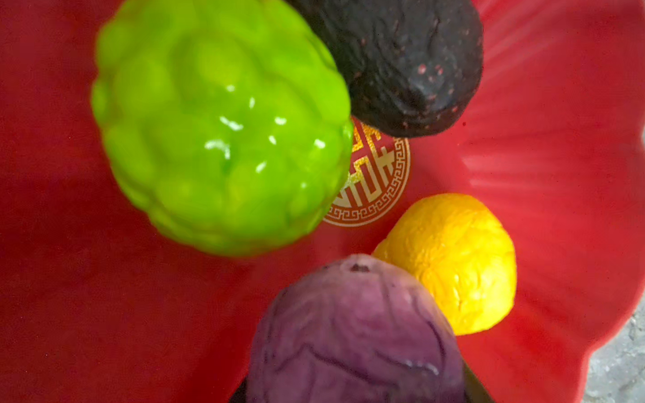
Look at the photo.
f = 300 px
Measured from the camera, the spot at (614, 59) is 11.7 cm away.
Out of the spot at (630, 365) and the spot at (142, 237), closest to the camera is the spot at (142, 237).
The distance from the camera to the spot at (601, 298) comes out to 11.7 cm.
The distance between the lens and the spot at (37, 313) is 8.9 cm.
